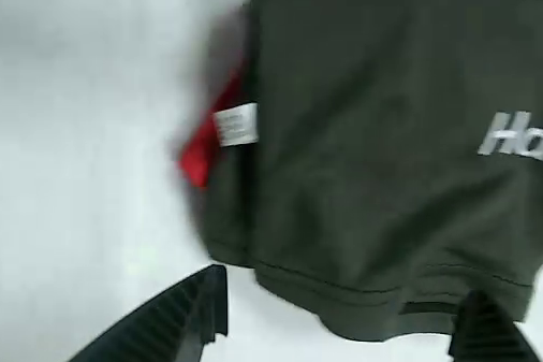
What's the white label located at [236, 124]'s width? 16 millimetres
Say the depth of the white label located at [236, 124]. 182 millimetres
